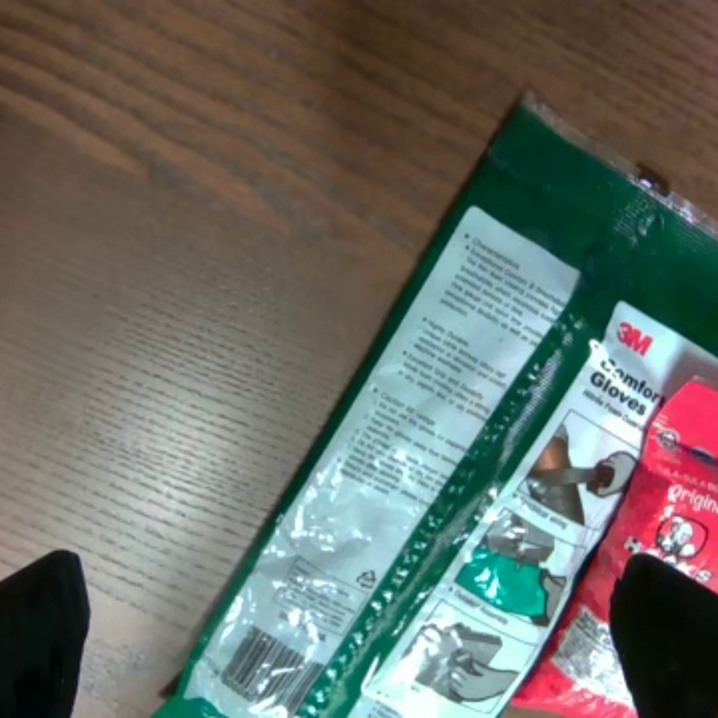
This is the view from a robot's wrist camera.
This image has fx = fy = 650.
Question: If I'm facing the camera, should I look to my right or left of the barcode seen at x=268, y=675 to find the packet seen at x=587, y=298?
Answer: left

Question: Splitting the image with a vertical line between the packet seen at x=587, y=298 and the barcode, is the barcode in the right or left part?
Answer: left

